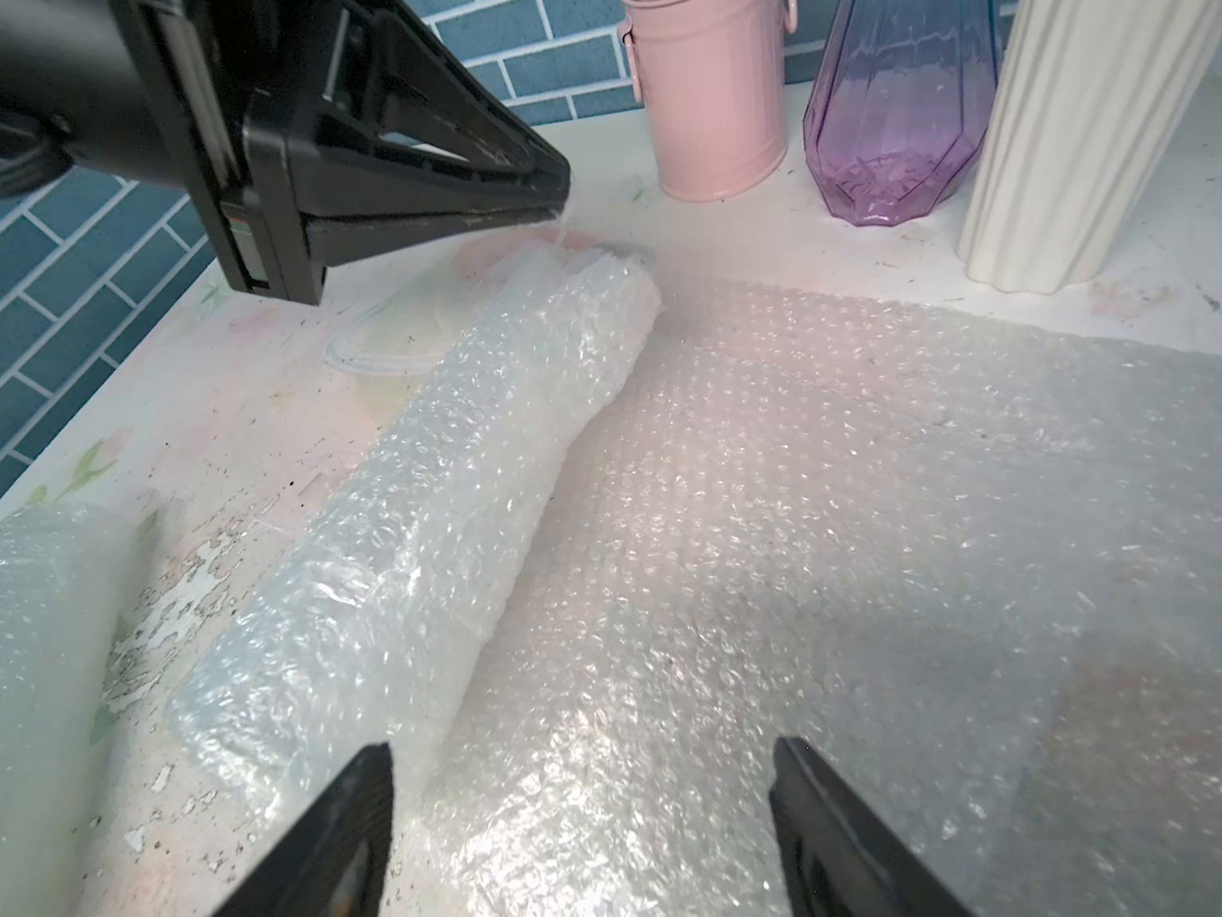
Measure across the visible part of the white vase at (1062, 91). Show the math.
Actual size: about 6.5 cm
Endpoints: (1006, 61), (1165, 146)
Size in the image = sqrt((1165 - 1006)^2 + (146 - 61)^2) = 180 px
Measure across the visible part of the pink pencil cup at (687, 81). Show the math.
Actual size: about 9.3 cm
Endpoints: (634, 81), (783, 81)
Size in the image = 783 - 634 = 149 px
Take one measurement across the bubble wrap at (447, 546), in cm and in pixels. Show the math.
Actual size: about 23.7 cm
Endpoints: (248, 803), (652, 282)
Size in the image = sqrt((652 - 248)^2 + (803 - 282)^2) = 659 px
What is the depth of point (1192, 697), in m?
0.166
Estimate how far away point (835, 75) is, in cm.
27.4
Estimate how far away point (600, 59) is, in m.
0.500
